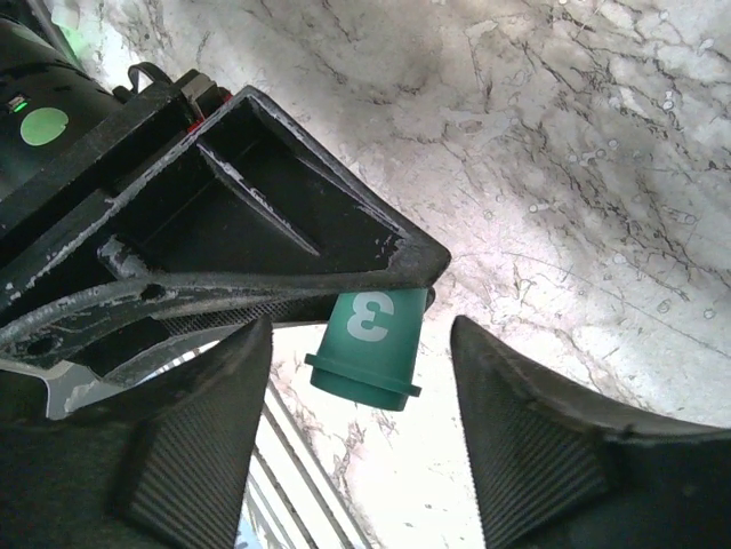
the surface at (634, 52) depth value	25 cm
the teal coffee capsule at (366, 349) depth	13 cm
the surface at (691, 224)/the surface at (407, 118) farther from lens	the surface at (407, 118)
